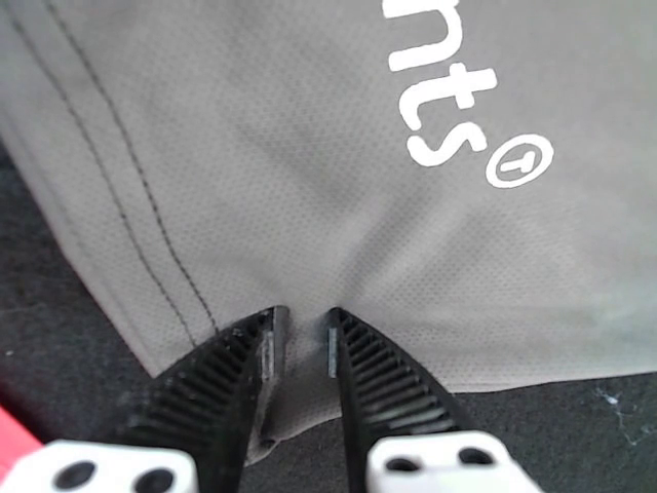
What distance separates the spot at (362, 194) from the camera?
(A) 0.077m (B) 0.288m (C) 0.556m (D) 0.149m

D

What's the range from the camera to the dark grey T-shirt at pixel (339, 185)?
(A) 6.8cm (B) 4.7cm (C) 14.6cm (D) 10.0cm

C

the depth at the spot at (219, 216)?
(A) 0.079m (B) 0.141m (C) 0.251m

B

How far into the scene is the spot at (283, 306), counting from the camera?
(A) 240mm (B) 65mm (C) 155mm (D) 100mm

C

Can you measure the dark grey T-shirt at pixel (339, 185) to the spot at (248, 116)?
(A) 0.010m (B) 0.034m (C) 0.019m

B

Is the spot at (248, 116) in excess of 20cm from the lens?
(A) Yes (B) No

B

